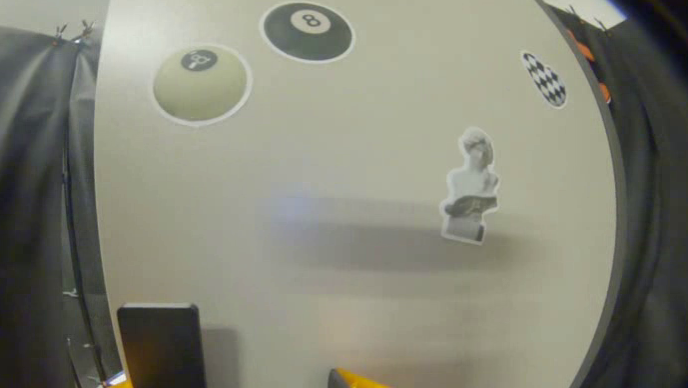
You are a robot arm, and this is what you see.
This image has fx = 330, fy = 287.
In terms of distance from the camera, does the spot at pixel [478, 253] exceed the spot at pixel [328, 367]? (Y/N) Y
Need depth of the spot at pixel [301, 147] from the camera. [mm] Looks like 125mm.
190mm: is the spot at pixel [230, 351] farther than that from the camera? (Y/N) N
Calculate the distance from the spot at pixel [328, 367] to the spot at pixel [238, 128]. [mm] It comes to 117mm.
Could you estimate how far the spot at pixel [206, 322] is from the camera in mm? I'd estimate 108mm.
